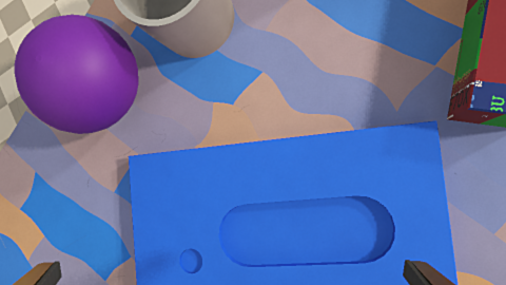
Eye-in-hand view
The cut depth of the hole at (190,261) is 0.3 centimetres.
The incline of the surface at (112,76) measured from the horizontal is 64 degrees.
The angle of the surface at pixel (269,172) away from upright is 90 degrees.
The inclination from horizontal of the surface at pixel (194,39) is 88 degrees.
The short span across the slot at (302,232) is 3.5 centimetres.
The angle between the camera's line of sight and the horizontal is 78 degrees.
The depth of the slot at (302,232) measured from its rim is 0.6 centimetres.
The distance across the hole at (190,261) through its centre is 1.4 centimetres.
